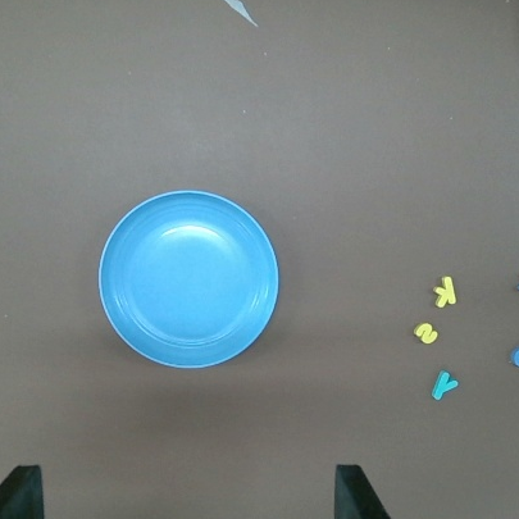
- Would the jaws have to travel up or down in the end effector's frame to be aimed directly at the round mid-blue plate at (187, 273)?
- up
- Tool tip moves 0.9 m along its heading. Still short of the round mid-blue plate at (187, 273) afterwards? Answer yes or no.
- no
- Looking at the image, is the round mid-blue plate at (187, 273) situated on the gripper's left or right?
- left
